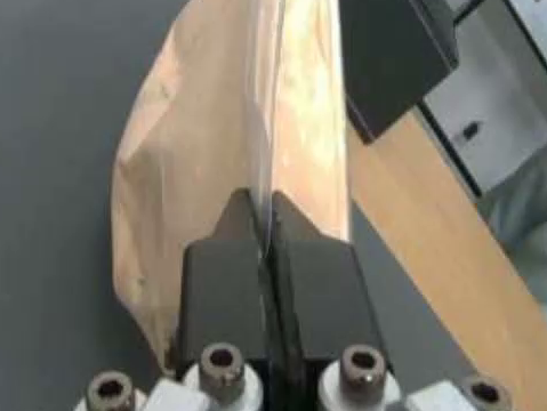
depth of the spot at pixel column 342, row 317
Roughly is fine. About 12 centimeters from the camera.
Compare the depth of the spot at pixel column 280, row 360 and the spot at pixel column 461, row 144. Which is farther? That's the spot at pixel column 461, row 144.
Which one's nearer, the spot at pixel column 299, row 276 or the spot at pixel column 83, row 260? It looks like the spot at pixel column 299, row 276 is nearer.
The spot at pixel column 327, row 325 is how far from the camera? Roughly is fine. 11 centimeters from the camera.
Compute the norm of the vector from the spot at pixel column 83, row 260 to the spot at pixel column 299, row 276. Roughly is fine. Around 11 centimeters.
